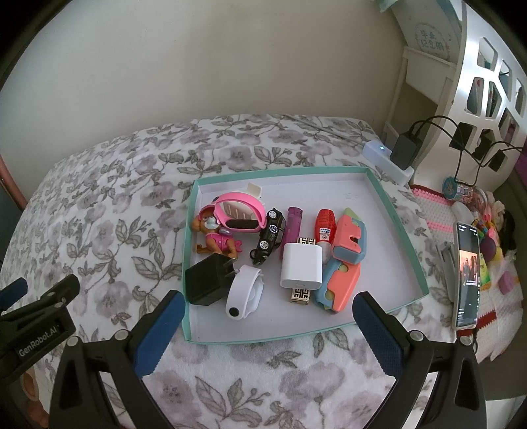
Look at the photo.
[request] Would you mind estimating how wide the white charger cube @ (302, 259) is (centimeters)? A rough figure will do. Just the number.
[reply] 4
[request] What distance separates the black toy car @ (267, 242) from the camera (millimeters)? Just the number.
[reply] 228
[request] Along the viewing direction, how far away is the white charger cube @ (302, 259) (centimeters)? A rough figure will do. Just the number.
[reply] 20
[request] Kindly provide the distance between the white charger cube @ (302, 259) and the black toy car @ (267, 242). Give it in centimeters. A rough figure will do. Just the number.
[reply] 5
